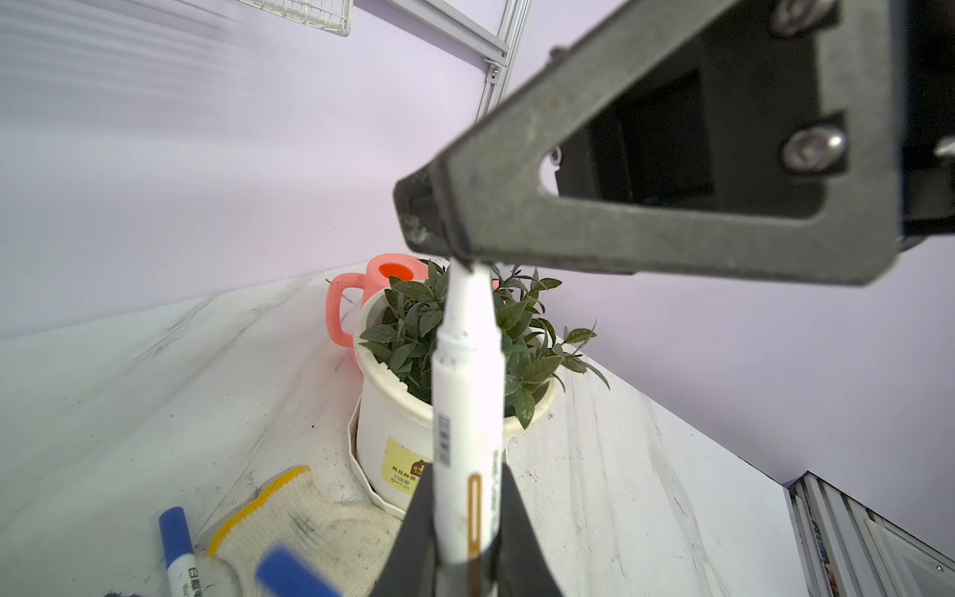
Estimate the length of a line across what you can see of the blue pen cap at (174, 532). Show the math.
Actual span ≈ 3.1 cm
Opposite edges: (169, 509), (179, 556)
Apparent span = √((179 − 169)² + (556 − 509)²) = 48 px
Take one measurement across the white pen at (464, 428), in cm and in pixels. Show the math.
Actual span ≈ 1.2 cm
Opposite edges: (433, 428), (502, 428)
Apparent span = 502 − 433 = 69 px
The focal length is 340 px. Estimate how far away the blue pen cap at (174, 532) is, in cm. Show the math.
Distance from the camera = focal length × actual span / apparent span = 340 × 3.1 / 48 = 22.0 cm
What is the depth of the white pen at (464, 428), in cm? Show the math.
Distance from the camera = focal length × actual span / apparent span = 340 × 1.2 / 69 = 5.9 cm
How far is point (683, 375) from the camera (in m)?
0.575
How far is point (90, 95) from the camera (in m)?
0.276
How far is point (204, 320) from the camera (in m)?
0.392
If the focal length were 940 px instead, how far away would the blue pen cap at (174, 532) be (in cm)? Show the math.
Distance from the camera = focal length × actual span / apparent span = 940 × 3.1 / 48 = 60.7 cm
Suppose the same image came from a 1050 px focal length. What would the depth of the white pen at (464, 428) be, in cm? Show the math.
Distance from the camera = focal length × actual span / apparent span = 1050 × 1.2 / 69 = 18.3 cm
